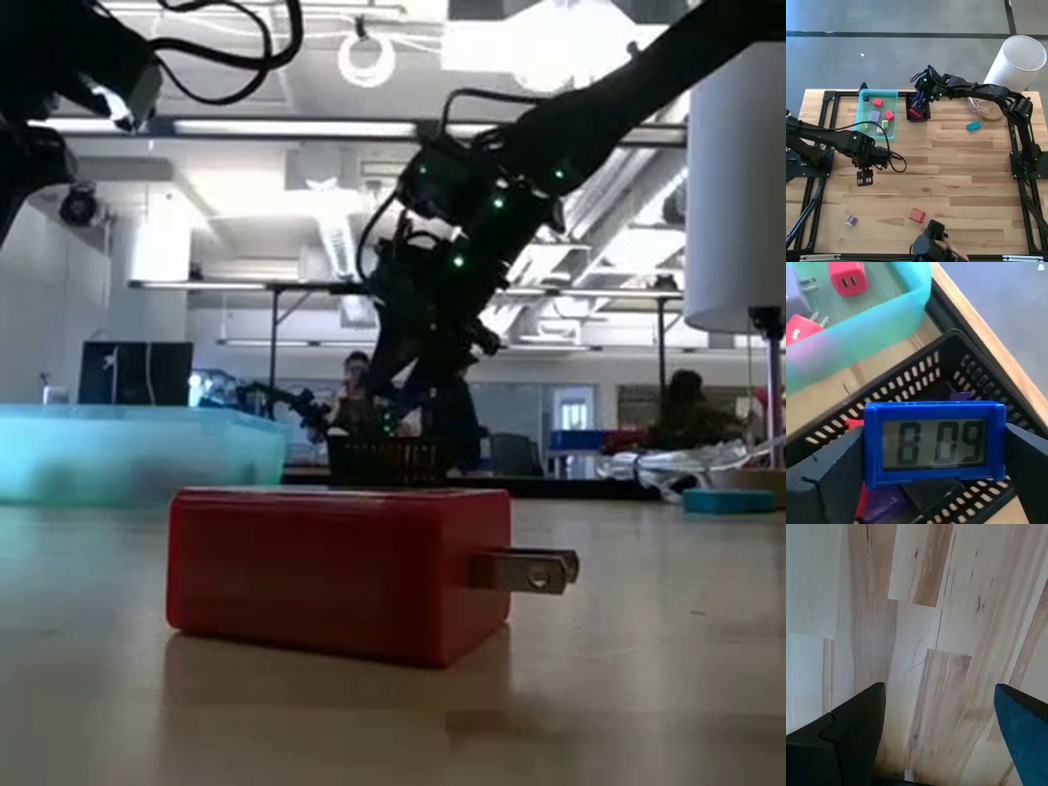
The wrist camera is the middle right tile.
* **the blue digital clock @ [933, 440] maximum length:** 56 mm.
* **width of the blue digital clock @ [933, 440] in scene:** 31 mm.
